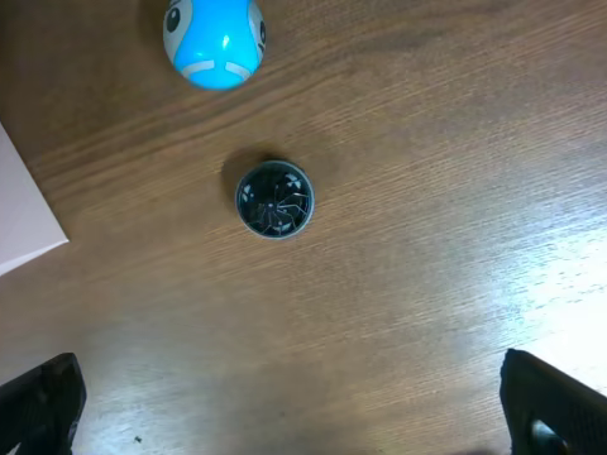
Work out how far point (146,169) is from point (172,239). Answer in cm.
5.5 centimetres
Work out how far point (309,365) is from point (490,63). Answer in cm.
24.6 centimetres
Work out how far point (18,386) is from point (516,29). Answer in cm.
30.3 centimetres
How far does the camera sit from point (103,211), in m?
0.306 metres
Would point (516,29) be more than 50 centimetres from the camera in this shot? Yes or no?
no
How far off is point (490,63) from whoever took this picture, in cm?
26.4 centimetres
